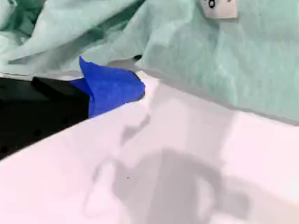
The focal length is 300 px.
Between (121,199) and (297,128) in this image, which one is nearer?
(297,128)

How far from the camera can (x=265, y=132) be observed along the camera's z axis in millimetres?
119

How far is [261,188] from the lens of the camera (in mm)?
118

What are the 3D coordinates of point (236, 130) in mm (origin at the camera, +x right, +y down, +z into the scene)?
(36, 8, 125)

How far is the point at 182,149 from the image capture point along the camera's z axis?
0.456 feet

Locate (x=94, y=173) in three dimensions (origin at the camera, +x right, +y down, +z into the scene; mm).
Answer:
(-30, 36, 170)

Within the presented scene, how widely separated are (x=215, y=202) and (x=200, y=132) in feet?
0.105

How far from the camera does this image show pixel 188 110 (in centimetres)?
13.9

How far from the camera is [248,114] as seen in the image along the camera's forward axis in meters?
0.123

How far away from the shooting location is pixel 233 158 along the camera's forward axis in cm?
12.5

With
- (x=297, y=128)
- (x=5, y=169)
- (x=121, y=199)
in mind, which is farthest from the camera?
(x=5, y=169)

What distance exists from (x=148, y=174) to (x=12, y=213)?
0.110 metres

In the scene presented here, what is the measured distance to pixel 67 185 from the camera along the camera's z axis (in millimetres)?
180

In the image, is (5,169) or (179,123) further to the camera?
(5,169)

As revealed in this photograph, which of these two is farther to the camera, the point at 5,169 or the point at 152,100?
the point at 5,169

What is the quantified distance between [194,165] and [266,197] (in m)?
0.032

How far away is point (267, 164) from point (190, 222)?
44mm

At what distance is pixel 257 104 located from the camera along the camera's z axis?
11.5 cm

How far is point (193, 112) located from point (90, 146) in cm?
6.7

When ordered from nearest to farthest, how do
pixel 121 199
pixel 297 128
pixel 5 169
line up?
pixel 297 128
pixel 121 199
pixel 5 169

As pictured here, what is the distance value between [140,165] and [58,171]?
0.198ft

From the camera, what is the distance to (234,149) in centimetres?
12.5

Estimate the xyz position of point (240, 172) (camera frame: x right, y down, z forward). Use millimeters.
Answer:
(37, 27, 123)
